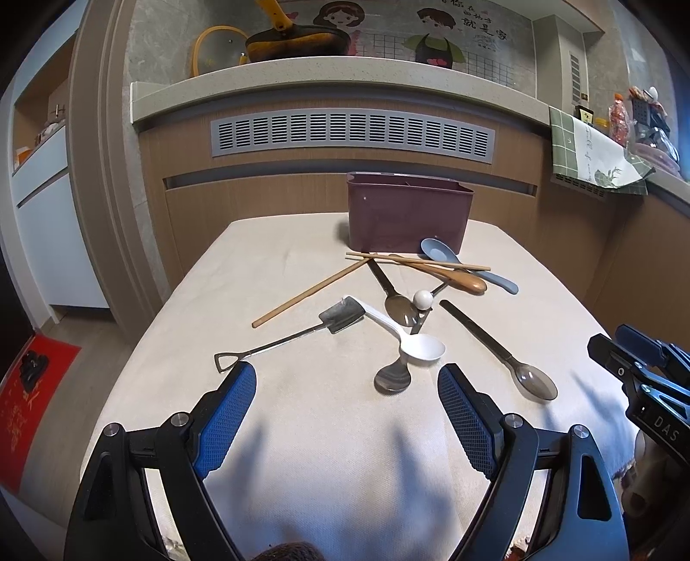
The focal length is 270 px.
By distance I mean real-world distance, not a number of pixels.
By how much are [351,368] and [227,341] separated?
12.3 centimetres

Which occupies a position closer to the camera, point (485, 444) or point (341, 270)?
point (485, 444)

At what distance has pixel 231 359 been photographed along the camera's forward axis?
0.218m

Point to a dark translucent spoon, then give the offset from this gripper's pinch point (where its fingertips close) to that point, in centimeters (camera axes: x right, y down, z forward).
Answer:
[535, 380], offset (17.1, 4.6, 5.3)

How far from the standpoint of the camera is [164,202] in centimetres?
49.3

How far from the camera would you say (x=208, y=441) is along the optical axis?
6.5 cm

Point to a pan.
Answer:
[293, 41]

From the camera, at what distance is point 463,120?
424 mm

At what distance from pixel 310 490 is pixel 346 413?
0.065 m

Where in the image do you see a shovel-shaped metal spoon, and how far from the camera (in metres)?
(293, 334), 0.250 metres

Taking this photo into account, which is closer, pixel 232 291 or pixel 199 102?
pixel 232 291

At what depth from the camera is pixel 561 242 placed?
1.856 ft

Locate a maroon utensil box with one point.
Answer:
[408,215]

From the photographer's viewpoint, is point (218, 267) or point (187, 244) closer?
point (218, 267)

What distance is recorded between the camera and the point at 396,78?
0.364 m

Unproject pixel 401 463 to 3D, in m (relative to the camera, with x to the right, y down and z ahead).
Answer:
(0.037, 0.114, 0.145)

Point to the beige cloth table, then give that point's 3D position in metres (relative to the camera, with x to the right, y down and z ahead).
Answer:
(301, 431), at (-0.031, 0.099, 0.166)

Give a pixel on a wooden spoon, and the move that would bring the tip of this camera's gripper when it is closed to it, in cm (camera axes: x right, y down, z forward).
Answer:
(456, 278), offset (14.3, -5.0, 18.7)

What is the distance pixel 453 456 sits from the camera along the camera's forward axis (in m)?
0.145

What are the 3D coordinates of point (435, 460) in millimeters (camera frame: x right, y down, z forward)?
(61, 114, 144)

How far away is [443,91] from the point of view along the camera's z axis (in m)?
0.378

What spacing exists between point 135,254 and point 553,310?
78.2 cm

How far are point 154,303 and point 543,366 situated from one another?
0.750m
